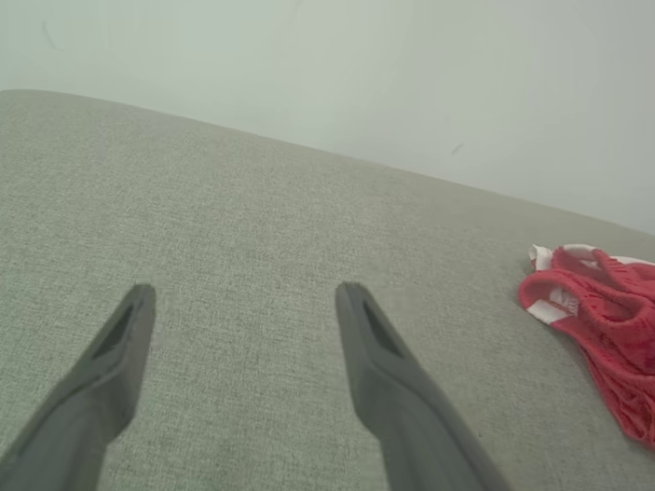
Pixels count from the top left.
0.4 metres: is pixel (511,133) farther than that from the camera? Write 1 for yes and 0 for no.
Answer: 1
